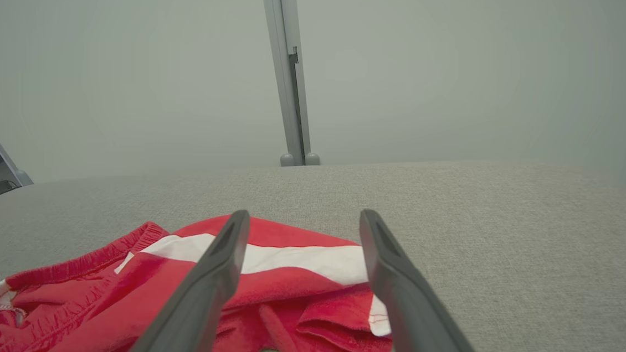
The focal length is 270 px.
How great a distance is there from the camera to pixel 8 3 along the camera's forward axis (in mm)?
624

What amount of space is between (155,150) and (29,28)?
42.5cm

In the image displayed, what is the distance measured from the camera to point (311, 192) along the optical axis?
0.358 meters

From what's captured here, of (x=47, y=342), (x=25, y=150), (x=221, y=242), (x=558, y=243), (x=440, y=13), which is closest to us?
(x=221, y=242)

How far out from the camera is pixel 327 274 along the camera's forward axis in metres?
0.181

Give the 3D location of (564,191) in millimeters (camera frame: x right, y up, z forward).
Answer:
(298, -18, 330)

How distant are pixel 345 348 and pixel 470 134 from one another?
2.221 ft

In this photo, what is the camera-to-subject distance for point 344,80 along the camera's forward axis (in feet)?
2.175

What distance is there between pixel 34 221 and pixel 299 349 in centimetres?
43.6

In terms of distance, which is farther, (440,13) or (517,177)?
(440,13)

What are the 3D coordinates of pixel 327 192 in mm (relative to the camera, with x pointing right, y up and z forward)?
(18, -22, 356)

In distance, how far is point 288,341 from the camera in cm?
16.7

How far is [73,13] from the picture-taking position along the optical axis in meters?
0.634

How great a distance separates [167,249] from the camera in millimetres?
218

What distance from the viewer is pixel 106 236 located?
304 millimetres

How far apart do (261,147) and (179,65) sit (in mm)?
289

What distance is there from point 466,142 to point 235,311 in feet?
2.337

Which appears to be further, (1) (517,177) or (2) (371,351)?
(1) (517,177)

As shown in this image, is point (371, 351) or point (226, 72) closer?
point (371, 351)

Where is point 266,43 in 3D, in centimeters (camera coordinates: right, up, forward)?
(-10.8, 30.5, 64.2)

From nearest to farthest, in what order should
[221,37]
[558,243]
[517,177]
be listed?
1. [558,243]
2. [517,177]
3. [221,37]

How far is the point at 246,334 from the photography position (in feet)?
0.544

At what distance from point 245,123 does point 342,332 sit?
0.652 m
